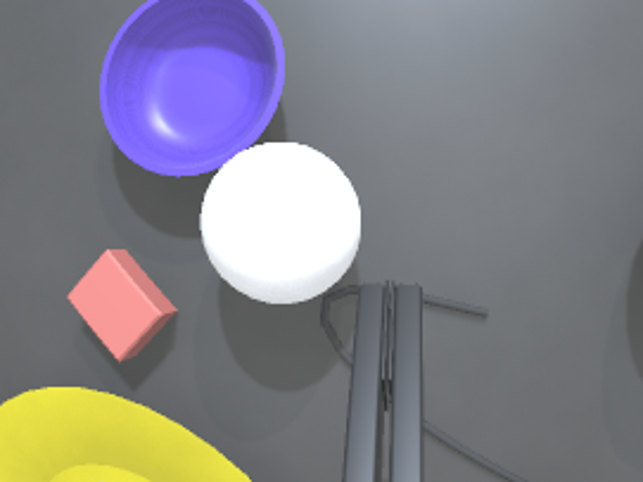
**Question:** What's the range from the camera to the block at pixel x=122, y=305?
**Answer:** 8.2 inches

**Question:** between the bowl at pixel x=193, y=79 and the ball at pixel x=281, y=222 which is further from camera
**Answer:** the bowl

**Question:** How far is the surface at x=247, y=67 from me, looking through this camera?
**Answer:** 8.5 inches

